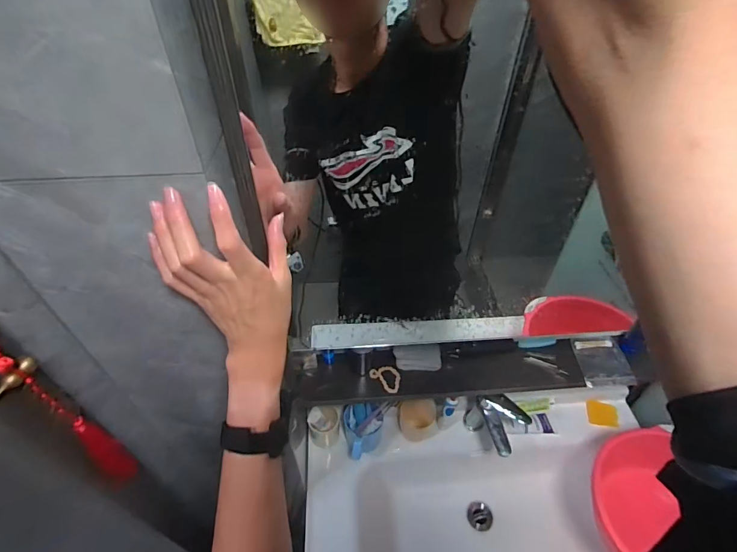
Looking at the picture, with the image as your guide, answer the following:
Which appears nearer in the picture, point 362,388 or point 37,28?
point 37,28

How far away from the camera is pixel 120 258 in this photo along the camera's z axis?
1.163ft

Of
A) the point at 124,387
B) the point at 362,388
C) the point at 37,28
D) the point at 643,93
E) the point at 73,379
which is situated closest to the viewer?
the point at 643,93

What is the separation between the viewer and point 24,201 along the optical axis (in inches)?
12.04

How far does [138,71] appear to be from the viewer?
0.819 feet

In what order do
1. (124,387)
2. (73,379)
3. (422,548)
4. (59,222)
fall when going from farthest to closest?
(422,548)
(124,387)
(73,379)
(59,222)

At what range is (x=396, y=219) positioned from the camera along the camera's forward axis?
84.8 cm

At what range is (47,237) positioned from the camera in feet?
1.098

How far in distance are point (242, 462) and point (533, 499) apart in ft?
2.646

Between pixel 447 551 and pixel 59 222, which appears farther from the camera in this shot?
pixel 447 551

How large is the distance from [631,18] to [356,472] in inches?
36.42

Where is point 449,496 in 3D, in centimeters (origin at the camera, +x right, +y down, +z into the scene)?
(19.2, 52.4, 92.8)

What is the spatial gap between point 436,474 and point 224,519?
2.229 ft

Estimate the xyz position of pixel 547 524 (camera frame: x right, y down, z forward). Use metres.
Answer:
(0.407, 0.566, 0.893)

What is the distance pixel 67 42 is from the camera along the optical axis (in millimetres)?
238

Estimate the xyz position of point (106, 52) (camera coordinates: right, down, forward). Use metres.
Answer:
(-0.162, -0.138, 0.242)

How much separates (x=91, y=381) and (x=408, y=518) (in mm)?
758

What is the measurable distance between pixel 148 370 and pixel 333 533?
23.52 inches

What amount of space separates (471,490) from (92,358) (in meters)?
0.852

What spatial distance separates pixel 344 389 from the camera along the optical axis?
0.767 m

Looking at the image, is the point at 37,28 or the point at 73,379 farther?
the point at 73,379

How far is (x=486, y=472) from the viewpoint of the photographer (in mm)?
935

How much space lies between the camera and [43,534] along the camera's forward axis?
94.8 centimetres
